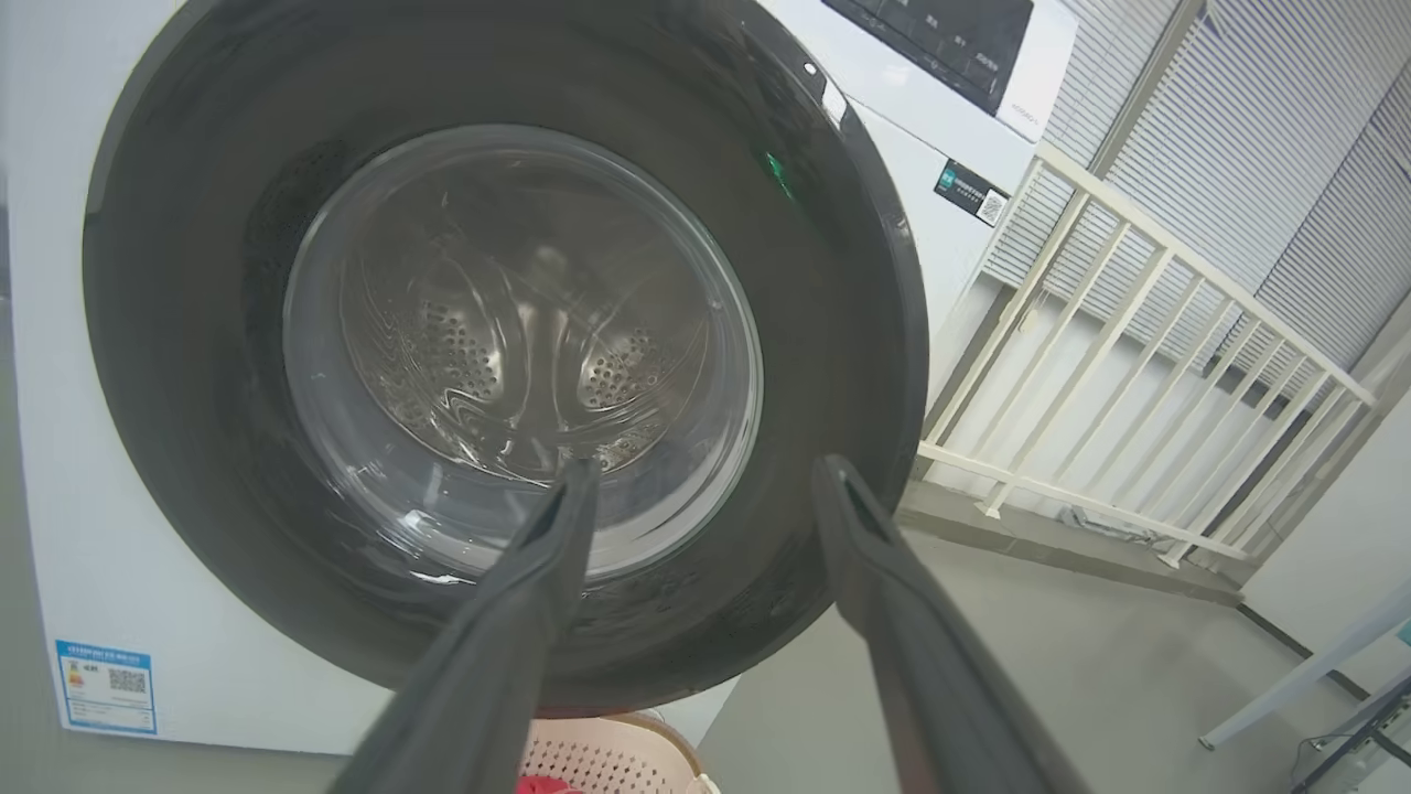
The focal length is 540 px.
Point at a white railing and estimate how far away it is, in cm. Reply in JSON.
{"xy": [1143, 448], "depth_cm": 166.0}
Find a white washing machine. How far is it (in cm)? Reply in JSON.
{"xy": [349, 321], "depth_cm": 35.4}
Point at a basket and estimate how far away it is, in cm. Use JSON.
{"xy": [620, 753], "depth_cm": 51.4}
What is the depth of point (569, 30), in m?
0.258
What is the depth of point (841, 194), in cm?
28.3
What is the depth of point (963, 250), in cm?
40.5
